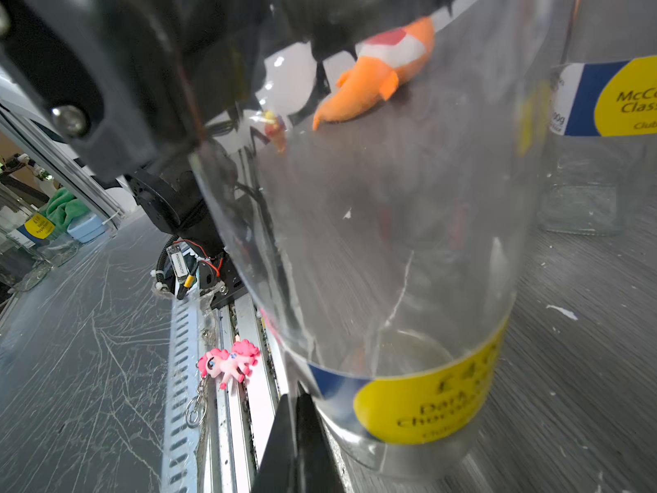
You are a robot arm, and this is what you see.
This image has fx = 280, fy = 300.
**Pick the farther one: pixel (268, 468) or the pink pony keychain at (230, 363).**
The pink pony keychain at (230, 363).

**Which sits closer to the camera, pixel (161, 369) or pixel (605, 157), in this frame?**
Pixel (605, 157).

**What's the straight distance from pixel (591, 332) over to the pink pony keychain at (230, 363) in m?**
Roughly 0.265 m.

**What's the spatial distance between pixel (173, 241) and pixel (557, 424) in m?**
Roughly 0.412 m.

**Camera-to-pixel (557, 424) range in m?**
Roughly 0.168 m.

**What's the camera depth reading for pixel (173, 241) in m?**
Roughly 0.368 m.

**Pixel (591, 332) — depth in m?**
Roughly 0.191 m.

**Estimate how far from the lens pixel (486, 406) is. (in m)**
Roughly 0.183 m.

